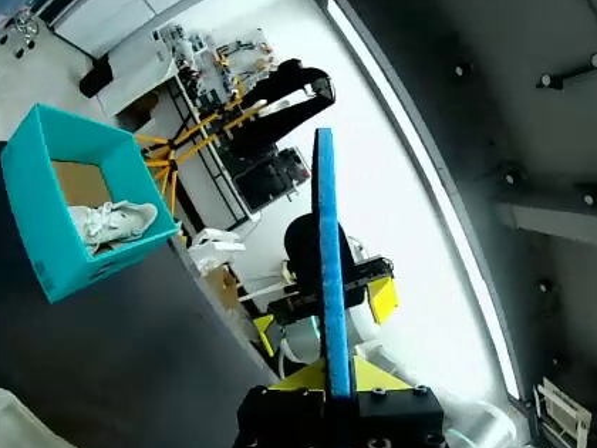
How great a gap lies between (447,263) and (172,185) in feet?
10.169

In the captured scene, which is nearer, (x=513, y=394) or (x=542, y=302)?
(x=542, y=302)

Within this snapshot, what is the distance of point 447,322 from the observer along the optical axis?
3.329 m

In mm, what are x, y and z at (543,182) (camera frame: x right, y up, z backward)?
(2339, 454, -2179)

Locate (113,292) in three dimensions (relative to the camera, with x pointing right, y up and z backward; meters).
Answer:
(-0.403, -0.135, -0.543)

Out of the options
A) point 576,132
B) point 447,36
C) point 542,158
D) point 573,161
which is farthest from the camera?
point 447,36

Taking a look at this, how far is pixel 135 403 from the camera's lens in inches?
16.16

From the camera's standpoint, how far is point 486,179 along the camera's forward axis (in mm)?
2820

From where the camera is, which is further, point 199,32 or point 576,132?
point 199,32

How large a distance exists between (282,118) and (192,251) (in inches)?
51.95

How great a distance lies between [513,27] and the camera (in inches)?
60.75

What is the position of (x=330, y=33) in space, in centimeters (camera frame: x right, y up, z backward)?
(29.1, 228.8, -306.8)

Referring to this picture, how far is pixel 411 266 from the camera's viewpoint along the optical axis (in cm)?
327.0

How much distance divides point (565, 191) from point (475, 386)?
3204 millimetres

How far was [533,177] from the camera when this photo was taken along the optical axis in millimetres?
2297

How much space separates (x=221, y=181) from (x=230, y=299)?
51.41 inches

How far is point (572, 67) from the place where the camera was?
1216mm

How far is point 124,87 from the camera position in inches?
91.40

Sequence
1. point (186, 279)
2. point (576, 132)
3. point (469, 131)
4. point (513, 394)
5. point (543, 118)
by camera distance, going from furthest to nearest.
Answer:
point (513, 394) > point (469, 131) > point (543, 118) > point (576, 132) > point (186, 279)

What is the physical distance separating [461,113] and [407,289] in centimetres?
212.4

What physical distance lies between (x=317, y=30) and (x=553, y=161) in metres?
2.928

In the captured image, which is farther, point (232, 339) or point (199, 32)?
point (199, 32)

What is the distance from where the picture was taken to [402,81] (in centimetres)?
278.0
